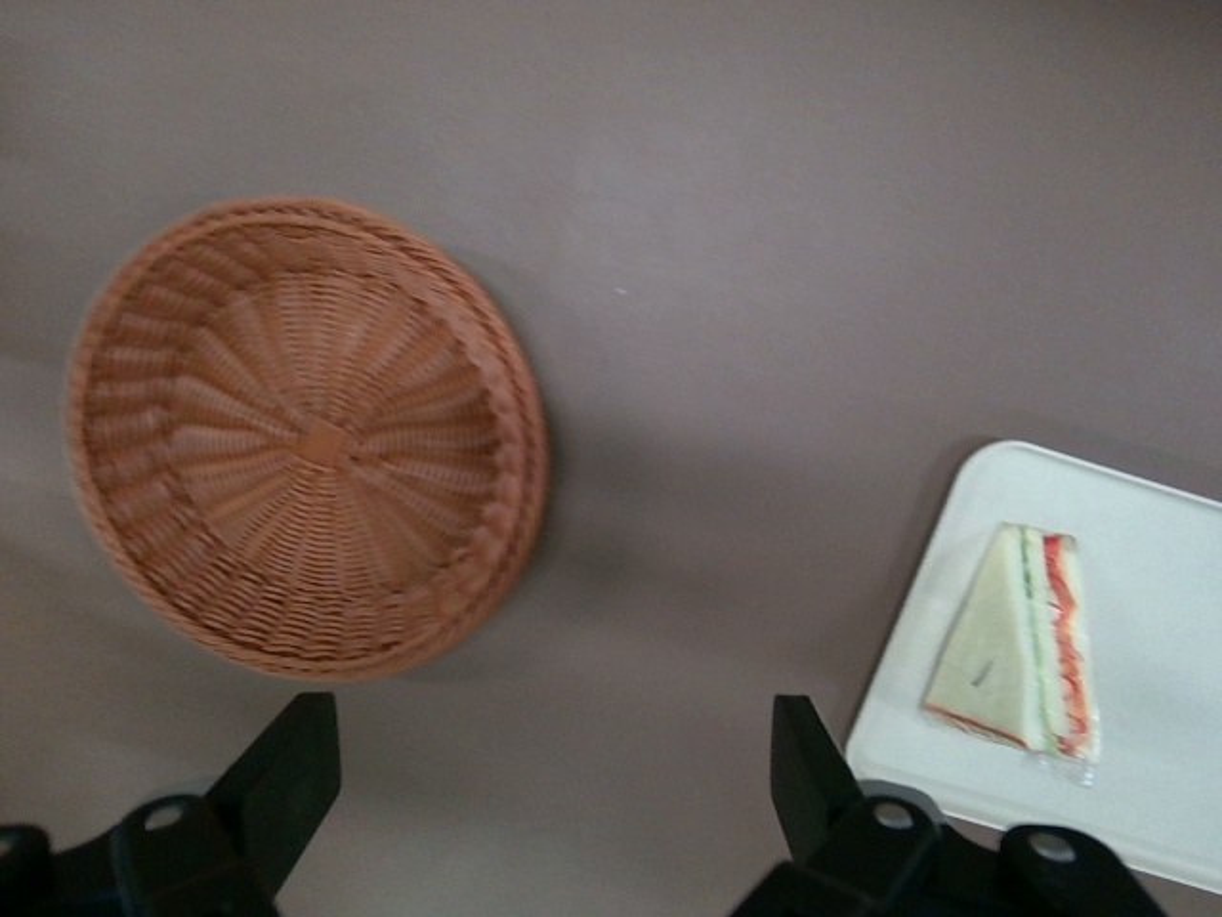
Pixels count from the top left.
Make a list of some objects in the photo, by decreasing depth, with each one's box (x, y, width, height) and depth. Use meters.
- white tray: [848, 441, 374, 451]; 0.488 m
- brown wicker basket: [67, 199, 479, 479]; 0.480 m

